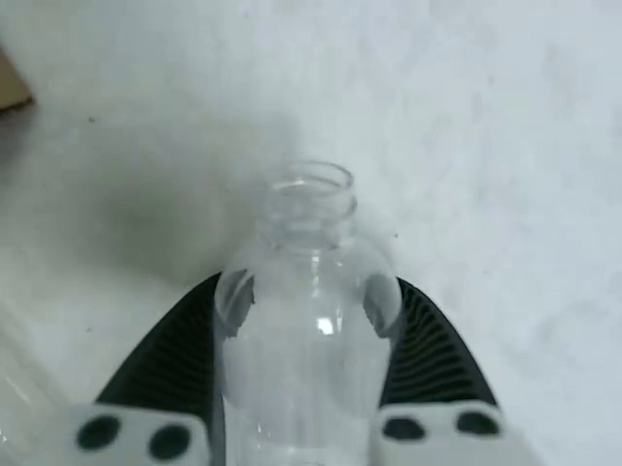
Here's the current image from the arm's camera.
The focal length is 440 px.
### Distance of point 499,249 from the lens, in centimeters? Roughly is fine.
12 centimeters.

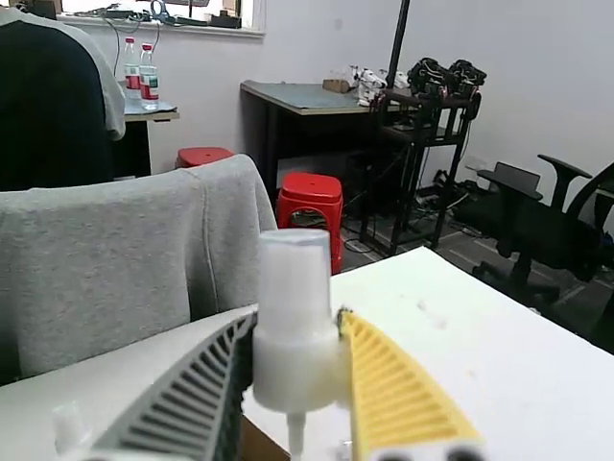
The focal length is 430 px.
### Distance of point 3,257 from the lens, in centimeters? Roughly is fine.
42 centimeters.

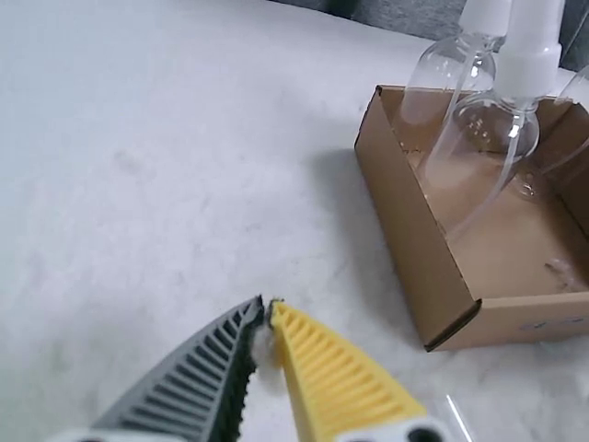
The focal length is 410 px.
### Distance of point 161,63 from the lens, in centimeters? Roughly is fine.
33 centimeters.

